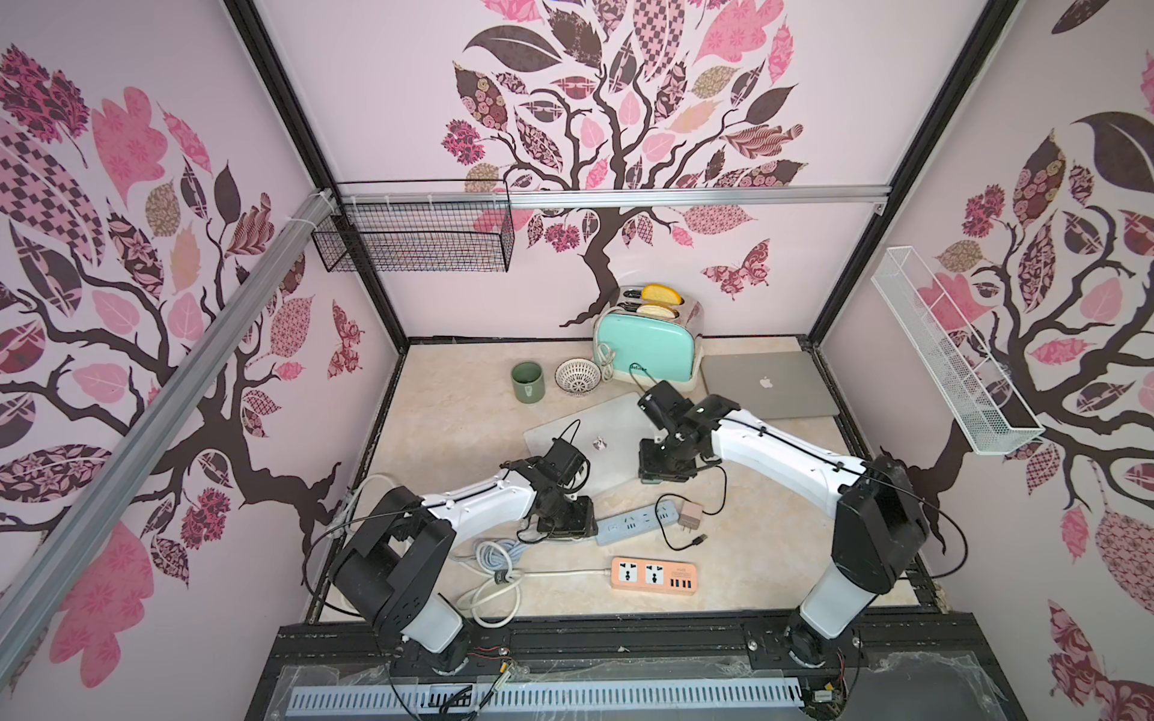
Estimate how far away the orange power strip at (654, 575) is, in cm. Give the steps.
Edges: (610, 571), (697, 579)
Physical size ≈ 16.2 cm
Size in the image = √((697 − 610)² + (579 − 571)²) = 87 px
Focal length ≈ 440 px
Distance = focal length × physical size ÷ size in the image = 440 × 16.2 ÷ 87 = 81.9 cm
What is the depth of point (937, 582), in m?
0.857
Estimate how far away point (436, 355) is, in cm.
122.4
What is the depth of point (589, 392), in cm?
106.8
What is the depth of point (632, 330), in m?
1.027
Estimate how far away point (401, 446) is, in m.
1.013
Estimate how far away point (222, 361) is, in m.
0.624
